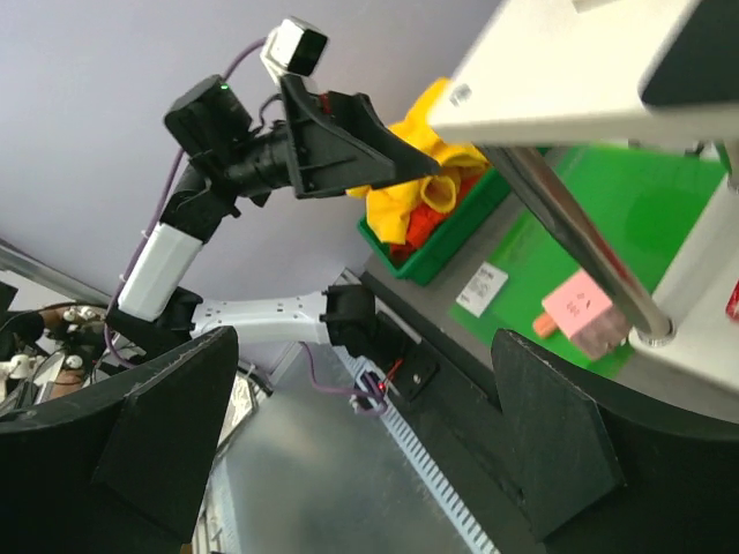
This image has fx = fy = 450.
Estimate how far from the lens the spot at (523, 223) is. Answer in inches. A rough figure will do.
26 inches.

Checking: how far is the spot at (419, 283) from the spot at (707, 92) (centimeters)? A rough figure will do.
62 centimeters.

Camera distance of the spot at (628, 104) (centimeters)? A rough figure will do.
15 centimeters.

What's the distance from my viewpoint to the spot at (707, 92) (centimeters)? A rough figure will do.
13 centimeters.

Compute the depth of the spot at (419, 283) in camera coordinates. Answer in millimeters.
751 millimeters.

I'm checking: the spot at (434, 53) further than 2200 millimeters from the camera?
No.

